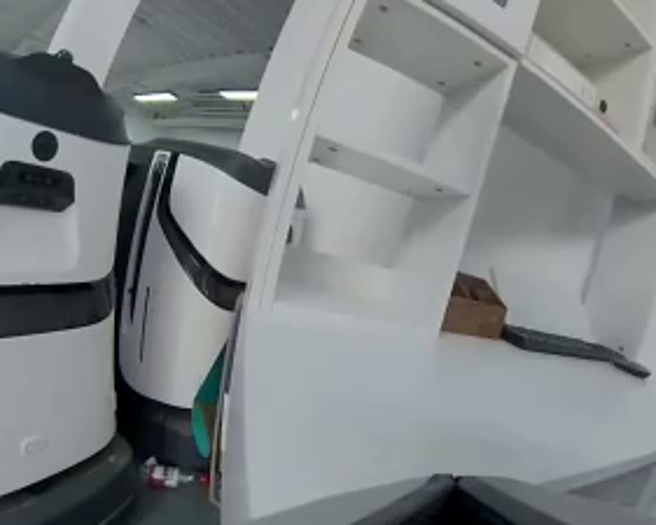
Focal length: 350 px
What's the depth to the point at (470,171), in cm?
54 centimeters
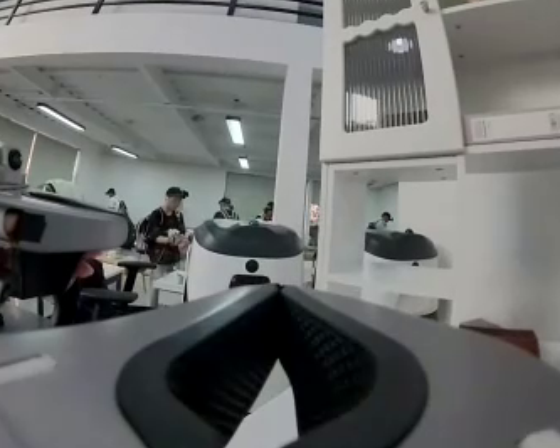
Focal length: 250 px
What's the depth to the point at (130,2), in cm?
165 centimeters
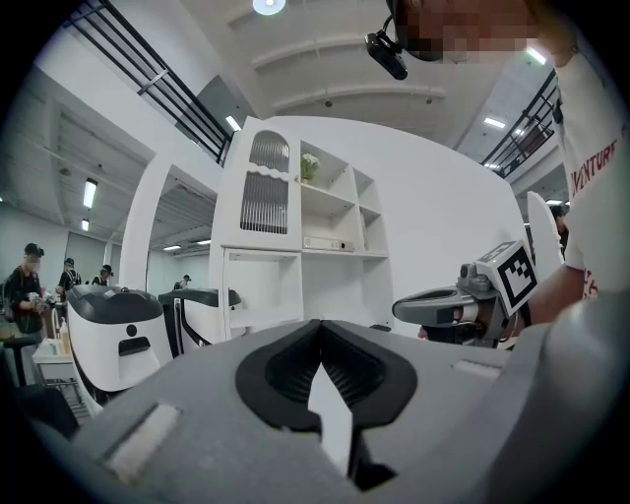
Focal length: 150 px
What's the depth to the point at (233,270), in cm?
143 centimeters
